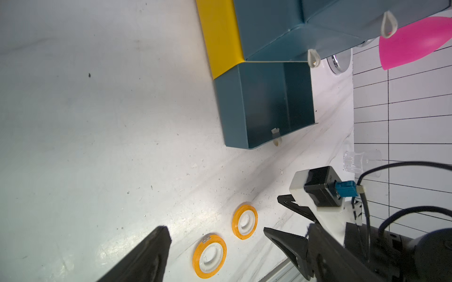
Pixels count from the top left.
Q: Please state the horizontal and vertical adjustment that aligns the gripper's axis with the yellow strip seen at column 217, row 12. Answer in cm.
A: left 1.9, then up 13.3
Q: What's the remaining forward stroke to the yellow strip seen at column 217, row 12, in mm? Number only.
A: 180
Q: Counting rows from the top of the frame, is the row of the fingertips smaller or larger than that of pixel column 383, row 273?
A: smaller
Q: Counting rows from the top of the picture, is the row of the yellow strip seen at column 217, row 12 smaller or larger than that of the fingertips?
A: smaller
